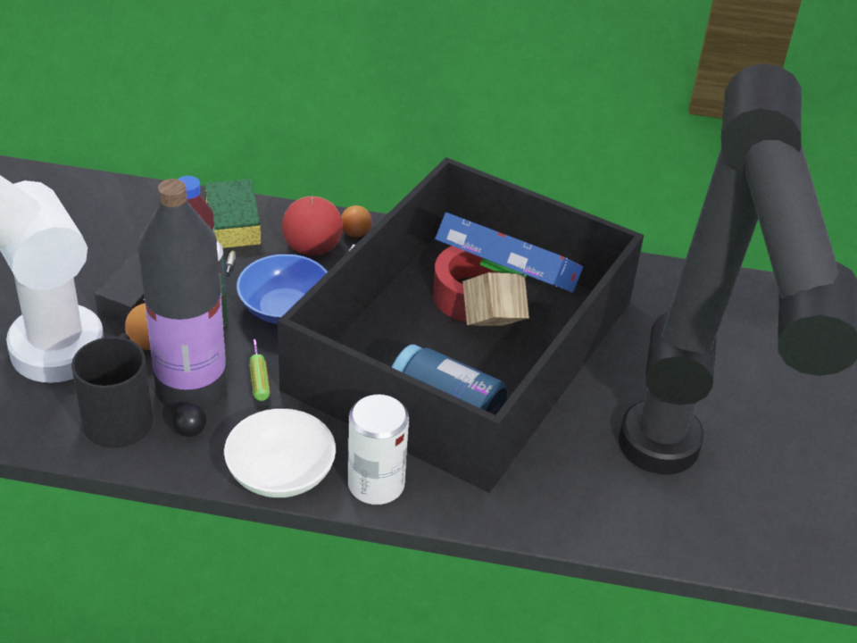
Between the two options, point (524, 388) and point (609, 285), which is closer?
point (524, 388)

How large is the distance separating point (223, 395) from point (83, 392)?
0.617 feet

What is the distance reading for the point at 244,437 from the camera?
5.128ft

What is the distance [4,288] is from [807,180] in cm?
106.0

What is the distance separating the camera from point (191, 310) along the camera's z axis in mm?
1506

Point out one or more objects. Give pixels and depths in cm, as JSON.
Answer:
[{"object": "bottle", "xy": [183, 302], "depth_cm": 149.4}, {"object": "bowl", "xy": [279, 452], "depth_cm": 157.3}]

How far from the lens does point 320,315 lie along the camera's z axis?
1.647 metres

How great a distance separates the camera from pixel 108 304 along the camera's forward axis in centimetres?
171.0

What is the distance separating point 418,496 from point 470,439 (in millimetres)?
95

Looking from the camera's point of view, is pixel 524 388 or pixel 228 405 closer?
pixel 524 388

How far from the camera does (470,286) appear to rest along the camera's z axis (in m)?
1.690

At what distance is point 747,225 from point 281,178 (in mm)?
1988

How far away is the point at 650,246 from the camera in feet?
10.118

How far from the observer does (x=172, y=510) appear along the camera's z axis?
2.443 metres

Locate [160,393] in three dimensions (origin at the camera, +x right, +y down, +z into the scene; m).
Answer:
(-0.328, 0.088, 1.617)

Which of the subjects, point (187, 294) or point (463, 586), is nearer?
point (187, 294)

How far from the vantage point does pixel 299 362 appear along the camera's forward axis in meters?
1.595

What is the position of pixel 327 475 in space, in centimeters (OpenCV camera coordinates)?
(-11.9, 18.1, 155.6)
